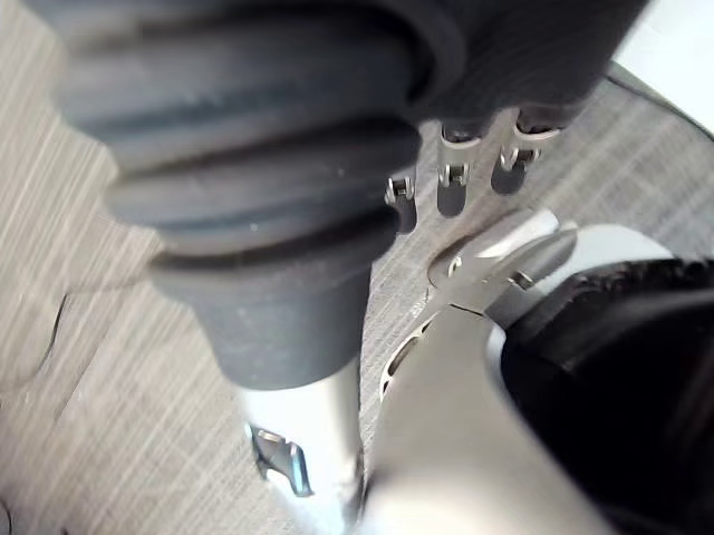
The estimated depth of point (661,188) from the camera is 49.7 centimeters.
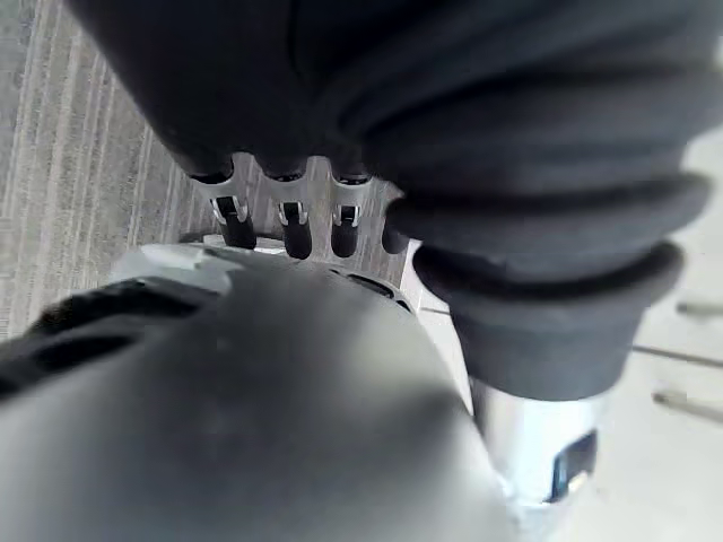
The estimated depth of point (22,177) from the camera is 42.3 centimeters.
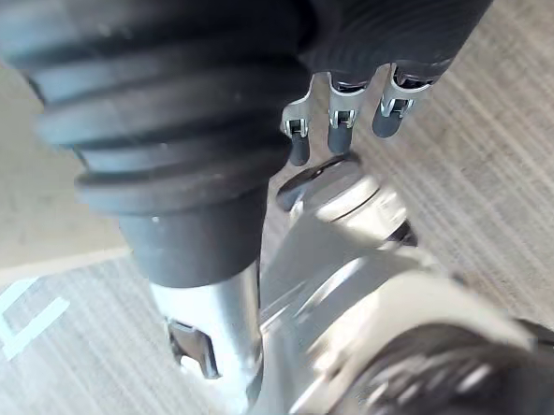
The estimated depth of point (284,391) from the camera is 14.0 centimeters.
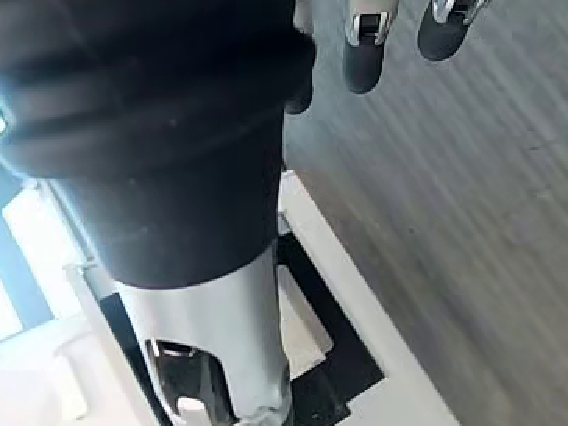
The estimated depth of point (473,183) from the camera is 90.0 centimeters.
